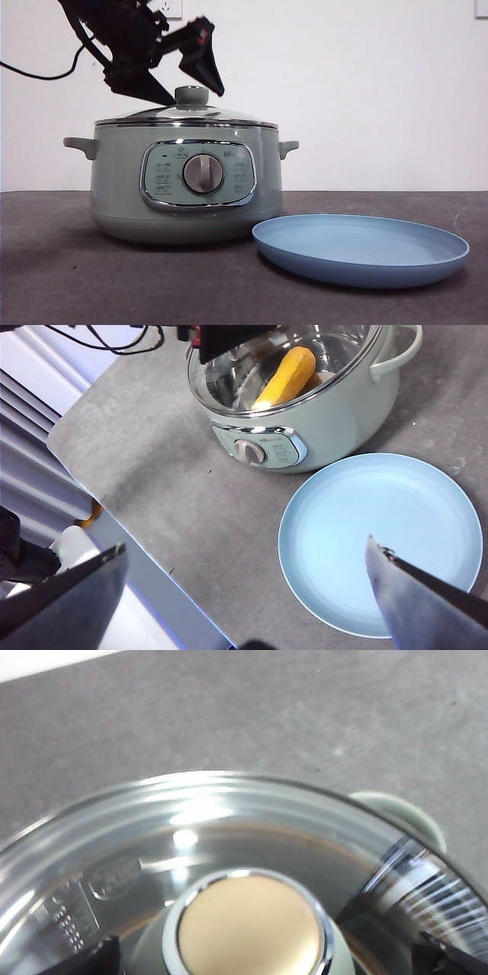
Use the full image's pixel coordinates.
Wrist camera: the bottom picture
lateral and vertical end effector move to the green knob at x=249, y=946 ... Left 0.5 cm, up 0.7 cm.
